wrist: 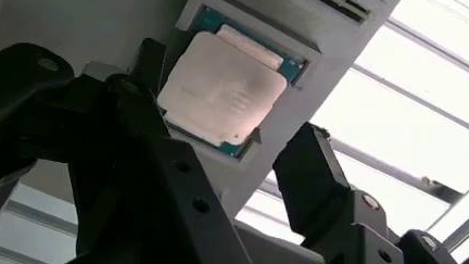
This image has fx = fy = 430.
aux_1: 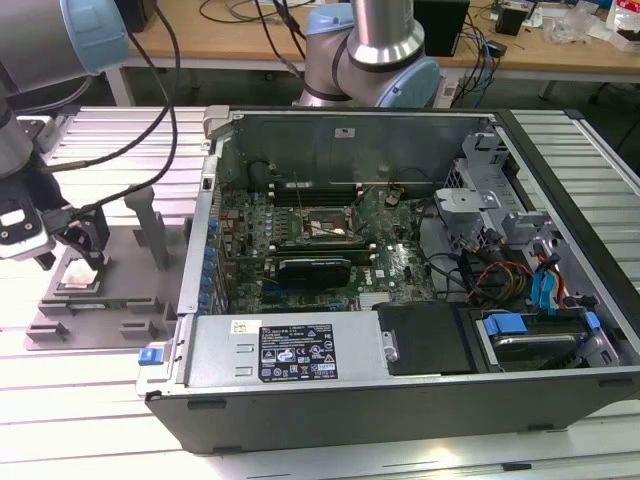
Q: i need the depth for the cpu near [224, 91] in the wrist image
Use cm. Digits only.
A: 17.5
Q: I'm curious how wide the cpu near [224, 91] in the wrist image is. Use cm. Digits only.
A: 4.3
